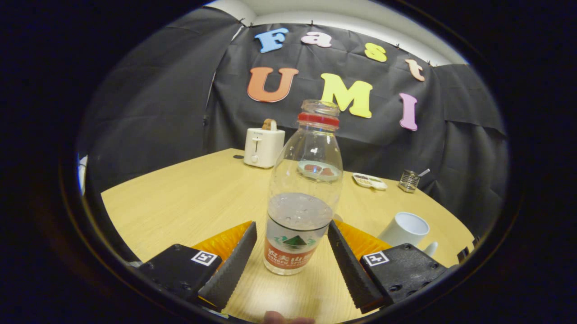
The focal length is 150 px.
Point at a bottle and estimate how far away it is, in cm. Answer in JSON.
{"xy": [305, 186], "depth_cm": 10.1}
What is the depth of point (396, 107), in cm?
69.2
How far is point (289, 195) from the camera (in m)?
0.105
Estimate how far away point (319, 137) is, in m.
0.102
